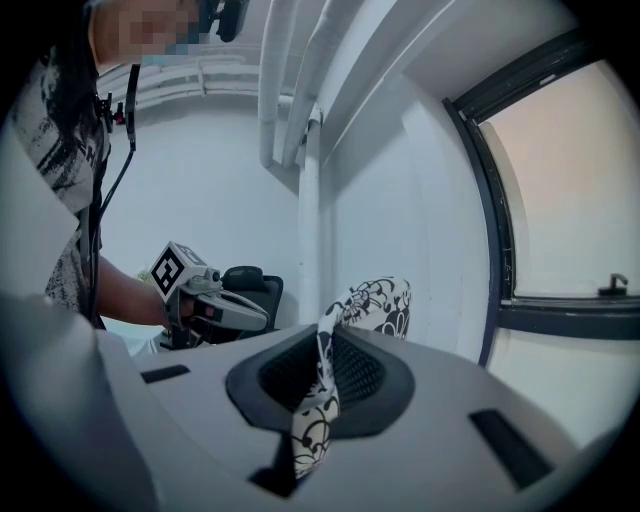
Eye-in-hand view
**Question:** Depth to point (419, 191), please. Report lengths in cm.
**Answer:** 39 cm.

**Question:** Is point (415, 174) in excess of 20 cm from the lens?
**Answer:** Yes.

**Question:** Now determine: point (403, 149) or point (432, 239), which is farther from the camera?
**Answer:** Point (403, 149).

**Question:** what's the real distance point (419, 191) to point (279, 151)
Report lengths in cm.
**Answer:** 138 cm.

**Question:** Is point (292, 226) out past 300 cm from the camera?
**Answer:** No.

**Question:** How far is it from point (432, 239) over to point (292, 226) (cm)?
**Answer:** 112 cm.

